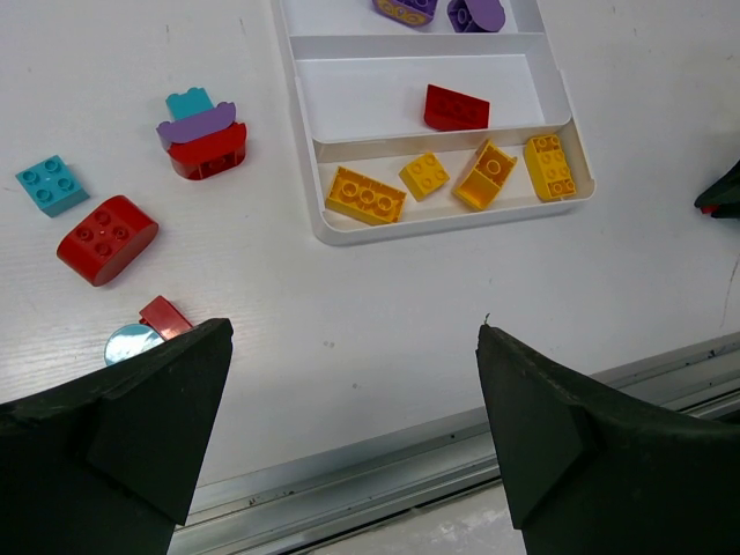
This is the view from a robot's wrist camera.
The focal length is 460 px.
Q1. Cutting a strip off one side of this photo to lose the purple lego at (471, 16) but keep the purple brick at (178, 132), which side should I cut, right or left?
[A] left
[B] right
A1. [B] right

Q2. Turn the image a quarter turn counterclockwise. Which of the purple lego at (471, 16) or the yellow lego at (359, 197) would then be further left?
[A] the yellow lego
[B] the purple lego
A2. [B] the purple lego

Q3. To line the purple brick at (178, 132) up vertically with the purple lego at (471, 16) in the picture, must the purple brick at (178, 132) slide to the right?
[A] yes
[B] no
A3. [A] yes

